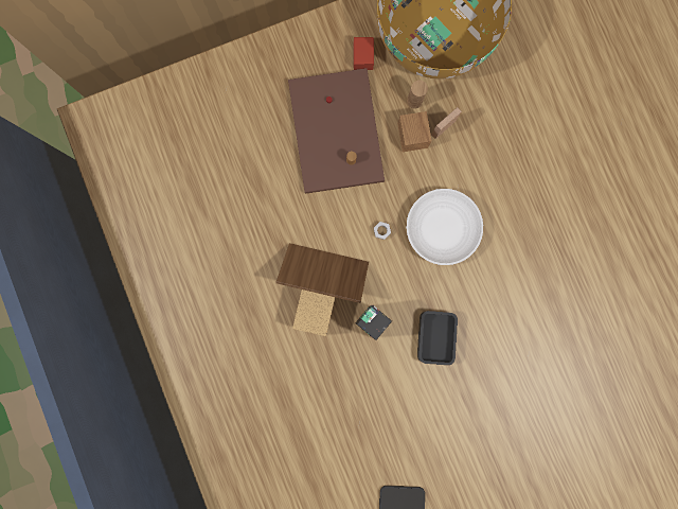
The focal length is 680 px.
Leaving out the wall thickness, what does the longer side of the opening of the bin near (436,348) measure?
3.0 inches
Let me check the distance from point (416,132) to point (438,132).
1.4 inches
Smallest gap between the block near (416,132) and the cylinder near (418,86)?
0.8 inches
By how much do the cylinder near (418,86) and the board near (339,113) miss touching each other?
2.3 inches
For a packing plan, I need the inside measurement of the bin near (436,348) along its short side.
1.9 inches
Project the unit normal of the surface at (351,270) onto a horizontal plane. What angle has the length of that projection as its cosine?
46°
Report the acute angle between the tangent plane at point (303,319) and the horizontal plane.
0°
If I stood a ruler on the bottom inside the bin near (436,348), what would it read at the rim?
0.8 inches
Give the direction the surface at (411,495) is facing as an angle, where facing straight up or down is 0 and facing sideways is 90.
0°
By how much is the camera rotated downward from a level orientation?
85°
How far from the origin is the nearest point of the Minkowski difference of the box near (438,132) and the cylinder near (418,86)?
1.9 inches
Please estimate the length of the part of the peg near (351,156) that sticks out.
1.2 inches
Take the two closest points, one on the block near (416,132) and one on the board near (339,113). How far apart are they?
1.5 inches
